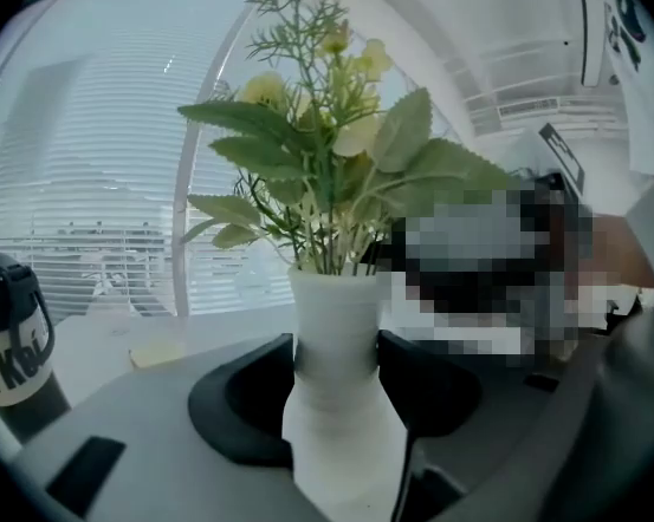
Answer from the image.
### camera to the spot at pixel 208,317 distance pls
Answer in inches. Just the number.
17.2

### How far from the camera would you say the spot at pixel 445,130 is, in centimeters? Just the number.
121.7

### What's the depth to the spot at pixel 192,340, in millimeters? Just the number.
329

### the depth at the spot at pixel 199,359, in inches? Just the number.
10.6

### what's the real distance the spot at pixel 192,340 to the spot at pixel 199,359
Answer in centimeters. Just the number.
8.8

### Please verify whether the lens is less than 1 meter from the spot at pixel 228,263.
yes

